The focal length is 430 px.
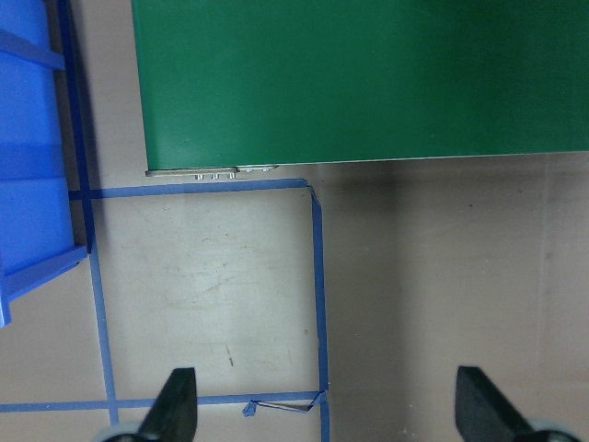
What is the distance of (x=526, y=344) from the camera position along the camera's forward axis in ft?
1.55

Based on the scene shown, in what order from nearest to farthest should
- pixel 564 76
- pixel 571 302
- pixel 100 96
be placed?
pixel 564 76 → pixel 100 96 → pixel 571 302

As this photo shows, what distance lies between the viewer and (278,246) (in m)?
0.45

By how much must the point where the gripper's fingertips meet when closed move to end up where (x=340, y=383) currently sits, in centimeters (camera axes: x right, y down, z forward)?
(3.7, 12.3, 31.8)

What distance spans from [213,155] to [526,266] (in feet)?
1.14

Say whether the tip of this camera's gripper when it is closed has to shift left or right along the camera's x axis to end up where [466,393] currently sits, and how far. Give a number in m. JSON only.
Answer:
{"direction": "right", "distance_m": 0.042}

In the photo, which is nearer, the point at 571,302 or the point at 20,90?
the point at 20,90

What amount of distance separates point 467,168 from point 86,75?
39.5 centimetres

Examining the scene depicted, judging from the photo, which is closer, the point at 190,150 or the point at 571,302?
the point at 190,150

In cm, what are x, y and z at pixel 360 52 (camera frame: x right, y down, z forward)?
(5.3, -14.3, 35.7)

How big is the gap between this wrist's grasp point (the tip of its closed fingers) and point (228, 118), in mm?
262

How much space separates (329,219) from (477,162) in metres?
0.16

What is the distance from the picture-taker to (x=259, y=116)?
36.5cm

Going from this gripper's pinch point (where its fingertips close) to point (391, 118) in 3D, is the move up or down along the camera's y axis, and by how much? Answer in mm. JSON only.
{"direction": "up", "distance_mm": 147}

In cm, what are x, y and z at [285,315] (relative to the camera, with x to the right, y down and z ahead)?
(-1.2, 10.1, 46.6)

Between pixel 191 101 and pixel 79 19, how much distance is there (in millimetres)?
165

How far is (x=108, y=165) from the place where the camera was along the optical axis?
44.0cm

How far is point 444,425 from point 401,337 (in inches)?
4.70

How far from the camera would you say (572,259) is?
1.495ft

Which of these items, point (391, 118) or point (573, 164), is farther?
point (573, 164)

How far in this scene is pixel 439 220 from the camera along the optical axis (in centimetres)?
44.9

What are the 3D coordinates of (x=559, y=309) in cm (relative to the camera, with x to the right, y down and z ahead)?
(28.6, 9.5, 46.5)

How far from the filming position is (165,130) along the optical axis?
36.7 centimetres

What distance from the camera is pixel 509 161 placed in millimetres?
439

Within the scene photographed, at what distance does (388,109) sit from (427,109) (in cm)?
3.3

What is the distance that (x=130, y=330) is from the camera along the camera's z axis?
1.537 feet

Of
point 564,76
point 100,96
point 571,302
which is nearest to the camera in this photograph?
point 564,76
